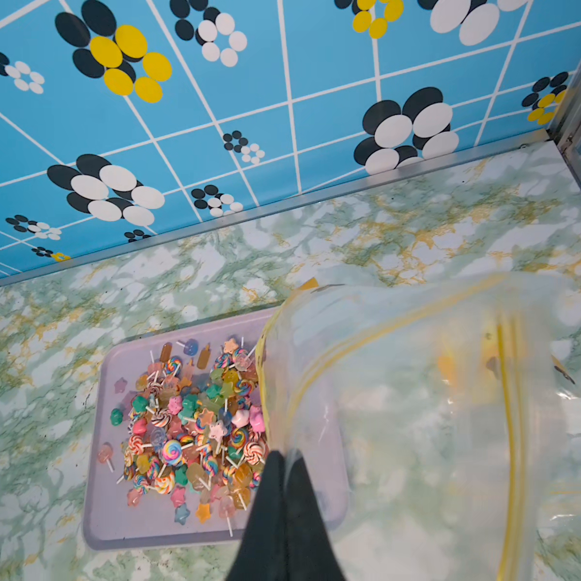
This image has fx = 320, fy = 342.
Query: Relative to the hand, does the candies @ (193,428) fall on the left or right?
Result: Left for the candies @ (193,428).
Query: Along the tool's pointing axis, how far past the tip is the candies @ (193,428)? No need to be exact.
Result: Roughly 9 in.
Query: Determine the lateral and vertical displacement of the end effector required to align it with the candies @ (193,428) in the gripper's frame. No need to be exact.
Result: Move 4 in left and 10 in down.
